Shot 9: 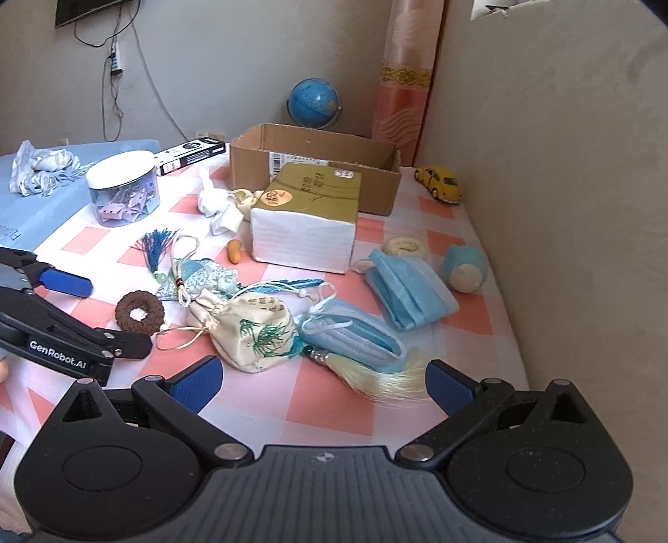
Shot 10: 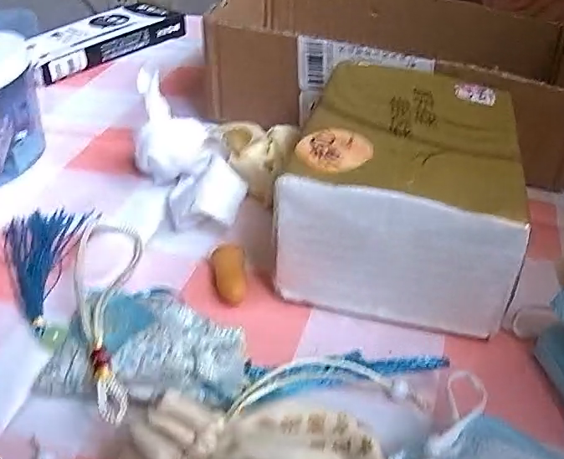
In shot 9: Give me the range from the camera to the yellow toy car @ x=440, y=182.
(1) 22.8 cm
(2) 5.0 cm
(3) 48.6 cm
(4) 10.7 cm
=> (3) 48.6 cm
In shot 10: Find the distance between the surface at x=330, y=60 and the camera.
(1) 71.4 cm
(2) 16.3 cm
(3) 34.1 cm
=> (3) 34.1 cm
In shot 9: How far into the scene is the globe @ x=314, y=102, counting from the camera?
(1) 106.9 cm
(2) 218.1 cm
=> (1) 106.9 cm
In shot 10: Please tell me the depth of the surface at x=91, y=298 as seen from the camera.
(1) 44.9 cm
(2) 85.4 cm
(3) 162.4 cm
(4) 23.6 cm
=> (4) 23.6 cm
